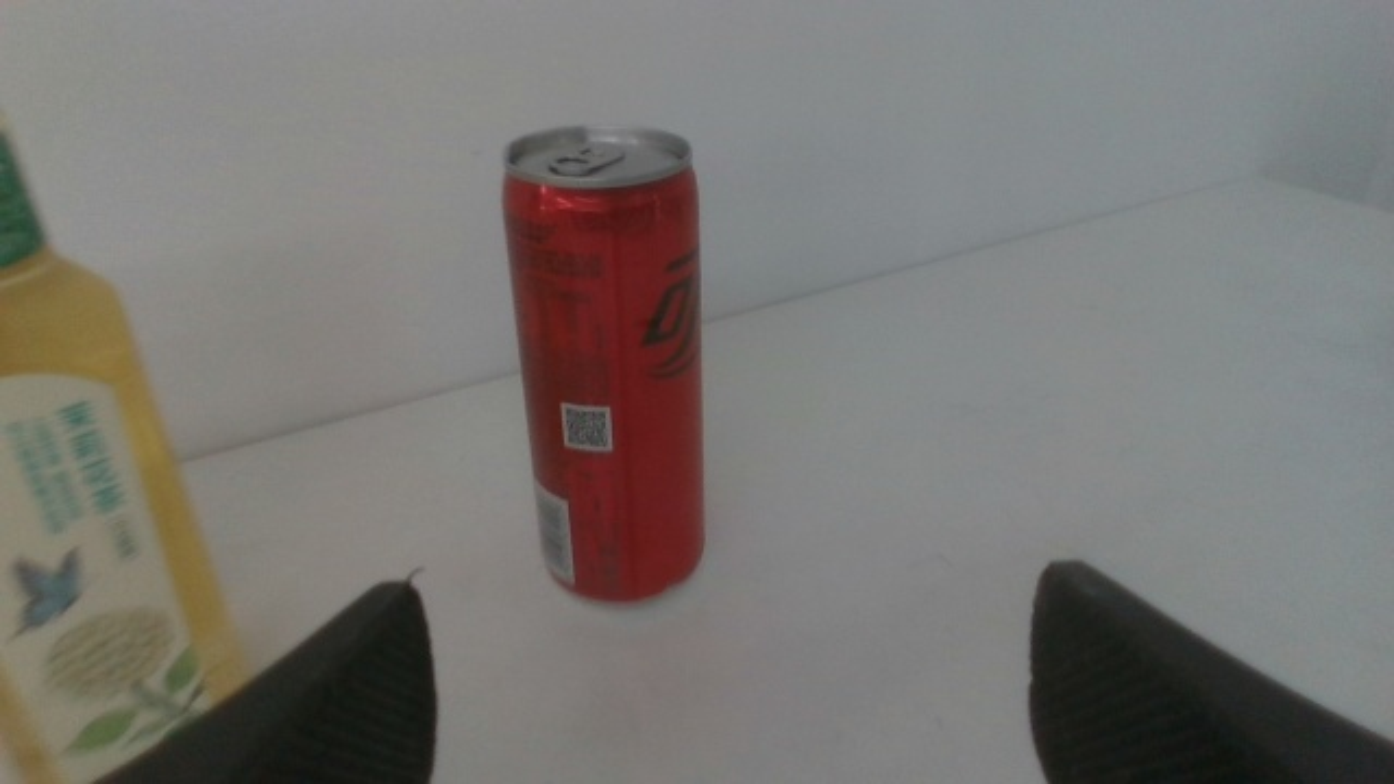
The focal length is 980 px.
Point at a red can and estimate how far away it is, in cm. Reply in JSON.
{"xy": [597, 184], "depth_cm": 25.0}
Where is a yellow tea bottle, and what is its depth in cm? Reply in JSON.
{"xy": [118, 641], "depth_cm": 25.1}
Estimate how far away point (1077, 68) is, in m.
0.572
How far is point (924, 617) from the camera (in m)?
0.323
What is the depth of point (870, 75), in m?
0.508
